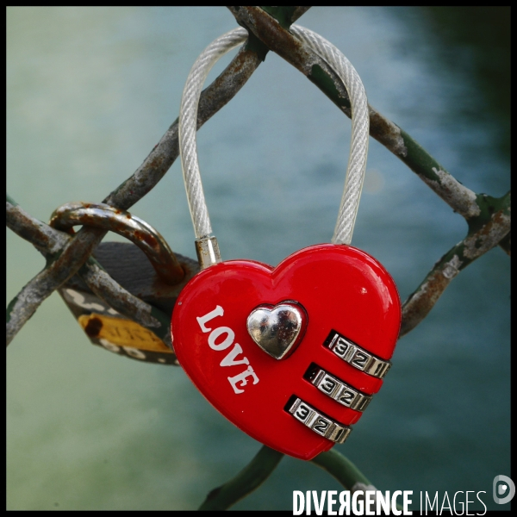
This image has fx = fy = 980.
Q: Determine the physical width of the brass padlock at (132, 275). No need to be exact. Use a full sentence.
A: The real width of the brass padlock at (132, 275) is roughly 3 centimetres.
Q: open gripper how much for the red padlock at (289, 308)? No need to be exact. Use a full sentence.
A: The physical width of the red padlock at (289, 308) comes out to 4 centimetres.
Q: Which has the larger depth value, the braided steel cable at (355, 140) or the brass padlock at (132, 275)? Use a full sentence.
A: Depth comparison of the braided steel cable at (355, 140) and the brass padlock at (132, 275): the farther is the brass padlock.
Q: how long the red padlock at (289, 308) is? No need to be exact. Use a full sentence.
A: At its longest, the red padlock at (289, 308) measures roughly 7 centimetres.
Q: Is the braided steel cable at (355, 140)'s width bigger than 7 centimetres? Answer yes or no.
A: no
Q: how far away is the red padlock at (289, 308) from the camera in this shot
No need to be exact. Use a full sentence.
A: The z-distance from the camera to the red padlock at (289, 308) is 16 centimetres.
